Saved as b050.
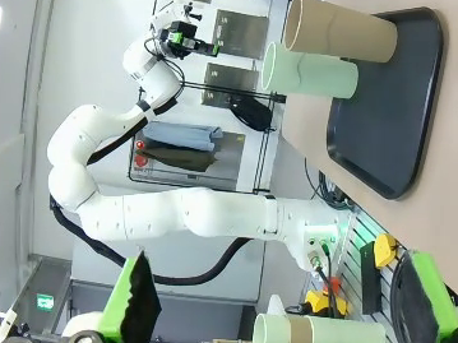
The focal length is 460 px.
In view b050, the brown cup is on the right.
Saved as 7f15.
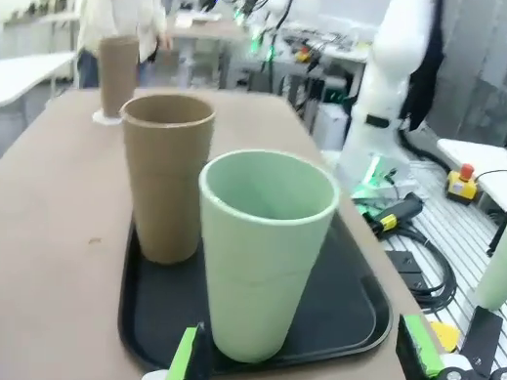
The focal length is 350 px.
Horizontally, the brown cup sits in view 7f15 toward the left.
